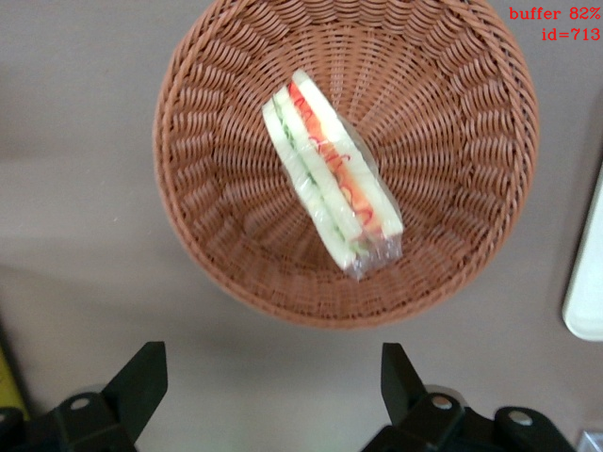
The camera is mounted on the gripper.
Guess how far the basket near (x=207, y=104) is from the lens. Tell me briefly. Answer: Around 299 millimeters.
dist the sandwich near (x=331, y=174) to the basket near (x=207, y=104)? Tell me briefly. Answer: About 131 millimeters, straight-line.
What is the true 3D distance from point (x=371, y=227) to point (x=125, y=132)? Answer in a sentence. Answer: It's about 253 millimeters.
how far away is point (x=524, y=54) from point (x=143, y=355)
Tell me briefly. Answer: Approximately 341 millimeters.
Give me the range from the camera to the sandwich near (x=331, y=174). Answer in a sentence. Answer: I'd estimate 240 millimeters.
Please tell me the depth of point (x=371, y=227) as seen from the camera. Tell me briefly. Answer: Estimated at 224 millimeters.
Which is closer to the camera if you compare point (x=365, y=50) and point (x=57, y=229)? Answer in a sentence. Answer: Point (x=365, y=50) is in front.
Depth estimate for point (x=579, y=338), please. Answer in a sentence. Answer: It's 388 millimeters away.
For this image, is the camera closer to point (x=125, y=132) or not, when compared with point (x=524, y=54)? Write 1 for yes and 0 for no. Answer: 0
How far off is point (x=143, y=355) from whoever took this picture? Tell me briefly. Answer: 132 millimeters or so.
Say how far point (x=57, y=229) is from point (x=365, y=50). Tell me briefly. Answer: Around 350 millimeters.
